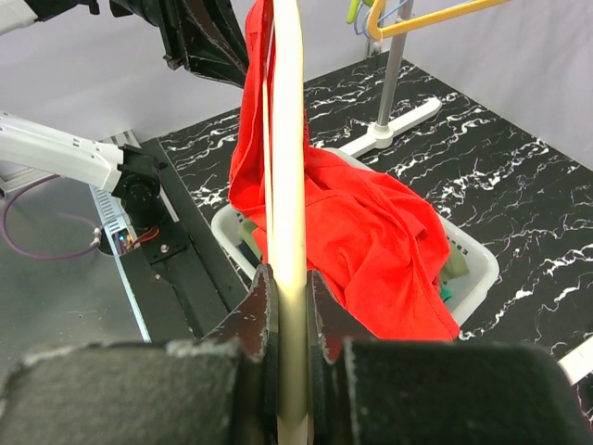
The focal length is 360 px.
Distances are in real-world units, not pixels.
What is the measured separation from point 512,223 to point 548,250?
0.072m

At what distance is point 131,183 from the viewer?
572 mm

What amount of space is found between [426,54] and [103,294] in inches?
36.88

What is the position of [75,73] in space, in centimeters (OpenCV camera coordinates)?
(-45.7, -31.0, 72.9)

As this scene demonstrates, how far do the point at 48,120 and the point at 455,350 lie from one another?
938mm

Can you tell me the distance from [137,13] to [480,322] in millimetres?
604

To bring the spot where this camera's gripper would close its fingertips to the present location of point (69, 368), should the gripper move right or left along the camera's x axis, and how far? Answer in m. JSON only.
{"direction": "left", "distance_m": 0.019}

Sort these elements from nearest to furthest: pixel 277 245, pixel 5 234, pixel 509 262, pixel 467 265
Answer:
pixel 277 245 < pixel 467 265 < pixel 509 262 < pixel 5 234

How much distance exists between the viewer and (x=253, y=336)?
77mm

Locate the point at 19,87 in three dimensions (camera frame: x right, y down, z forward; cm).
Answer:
(-54.4, -26.9, 69.6)

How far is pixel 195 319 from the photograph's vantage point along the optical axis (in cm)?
55.9

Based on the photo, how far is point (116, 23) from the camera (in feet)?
2.325

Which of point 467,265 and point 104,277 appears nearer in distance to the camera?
point 467,265

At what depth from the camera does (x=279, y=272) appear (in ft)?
0.400

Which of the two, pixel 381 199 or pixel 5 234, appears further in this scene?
pixel 5 234

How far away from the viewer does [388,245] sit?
14.62 inches

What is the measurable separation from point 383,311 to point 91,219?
1.994 feet

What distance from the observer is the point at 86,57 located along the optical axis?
71.9 cm

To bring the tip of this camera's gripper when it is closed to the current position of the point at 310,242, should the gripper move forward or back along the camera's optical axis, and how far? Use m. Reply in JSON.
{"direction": "forward", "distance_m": 0.216}

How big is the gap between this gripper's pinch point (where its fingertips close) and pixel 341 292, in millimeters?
214

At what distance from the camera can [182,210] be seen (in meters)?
0.705

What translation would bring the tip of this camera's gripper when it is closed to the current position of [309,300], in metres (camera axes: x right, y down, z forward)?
(0.004, 0.003, -0.042)

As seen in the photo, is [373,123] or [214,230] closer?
[214,230]

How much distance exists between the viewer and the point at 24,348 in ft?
0.109

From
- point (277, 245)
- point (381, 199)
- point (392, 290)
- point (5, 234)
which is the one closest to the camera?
point (277, 245)

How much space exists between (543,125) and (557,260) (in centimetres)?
33.1

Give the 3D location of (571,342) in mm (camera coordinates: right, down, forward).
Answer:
(388, 166, 513)
